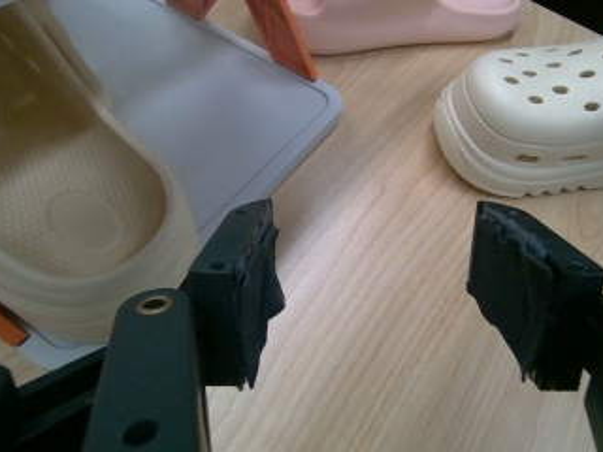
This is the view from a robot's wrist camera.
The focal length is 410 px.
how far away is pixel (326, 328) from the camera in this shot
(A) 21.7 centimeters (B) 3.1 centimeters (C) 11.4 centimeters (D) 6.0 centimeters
(A)
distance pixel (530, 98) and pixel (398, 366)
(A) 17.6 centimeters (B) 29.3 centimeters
(A)
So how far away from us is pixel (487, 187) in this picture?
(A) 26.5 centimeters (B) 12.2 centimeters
(A)
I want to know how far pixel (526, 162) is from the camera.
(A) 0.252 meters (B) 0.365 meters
(A)
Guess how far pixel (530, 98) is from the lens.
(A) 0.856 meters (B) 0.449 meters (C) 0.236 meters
(C)
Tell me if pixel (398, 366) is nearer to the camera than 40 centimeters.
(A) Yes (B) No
(A)
